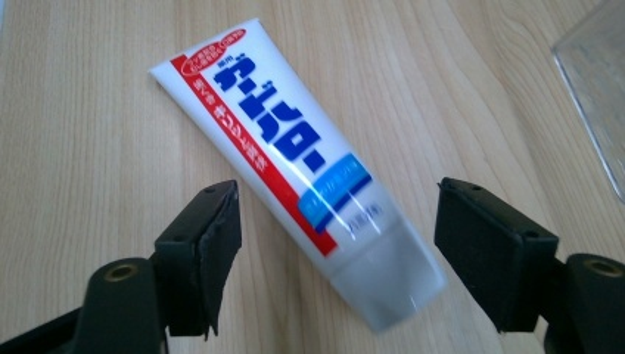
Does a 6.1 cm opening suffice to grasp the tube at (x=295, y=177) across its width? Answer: yep
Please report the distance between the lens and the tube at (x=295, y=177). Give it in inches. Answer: Close to 5.0 in.
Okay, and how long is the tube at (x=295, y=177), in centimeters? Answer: I make the tube at (x=295, y=177) about 14.7 cm.
